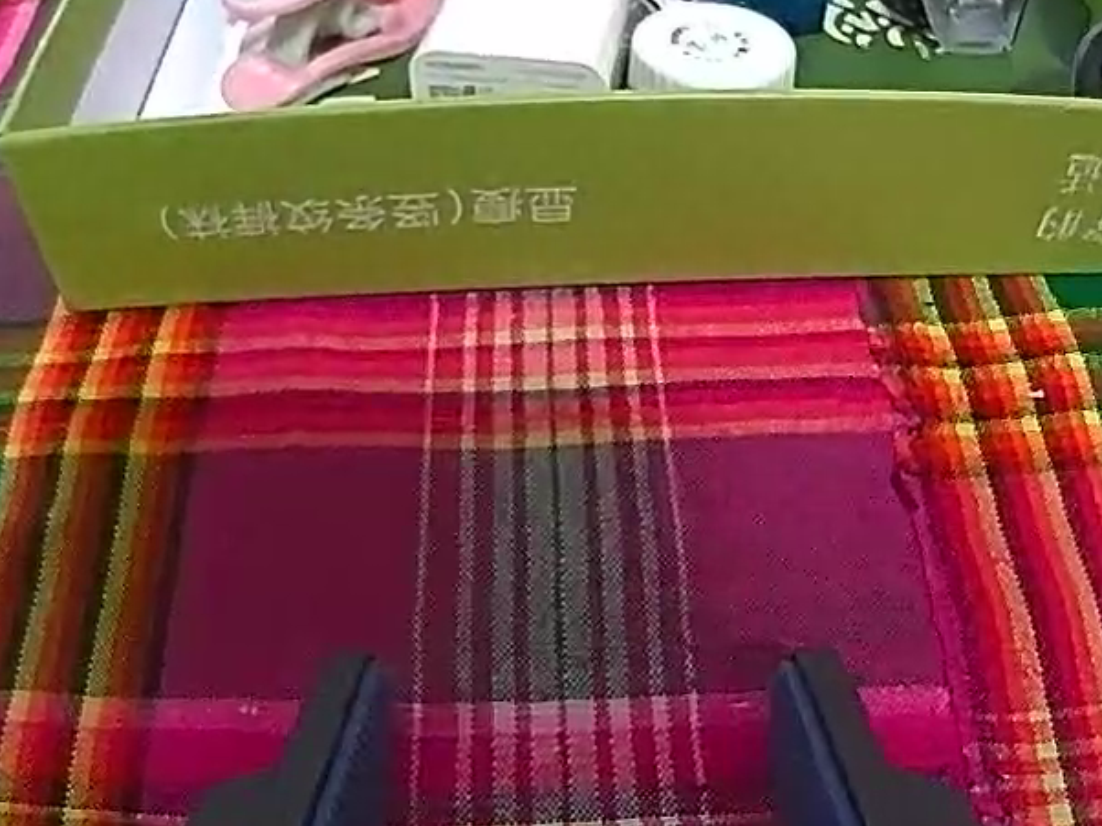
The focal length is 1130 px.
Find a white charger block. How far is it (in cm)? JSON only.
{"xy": [531, 21], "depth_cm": 17.6}
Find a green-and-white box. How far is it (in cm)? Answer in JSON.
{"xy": [154, 195], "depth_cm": 14.6}
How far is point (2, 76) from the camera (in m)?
0.212
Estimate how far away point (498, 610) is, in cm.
13.4
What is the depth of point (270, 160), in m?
0.143
